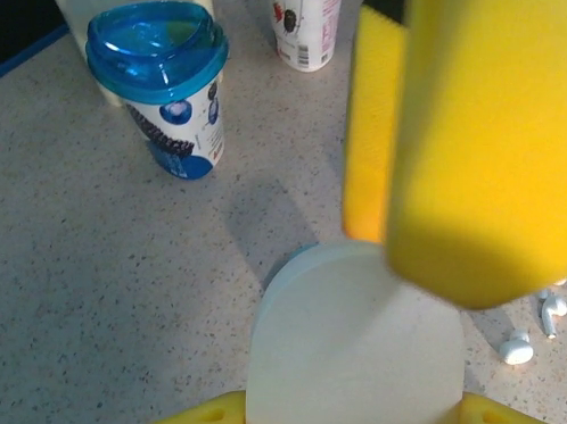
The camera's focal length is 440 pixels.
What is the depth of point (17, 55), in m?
0.484
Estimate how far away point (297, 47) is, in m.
0.446
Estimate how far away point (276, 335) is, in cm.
7.7
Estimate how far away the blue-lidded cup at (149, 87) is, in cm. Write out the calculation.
True size ≈ 8.1 cm
Endpoints: (99, 85), (219, 91)
Apparent size = √((219 − 99)² + (91 − 85)²) = 120 px
Distance = focal length × true size ÷ apparent size = 440 × 8.1 ÷ 120 = 29.7 cm
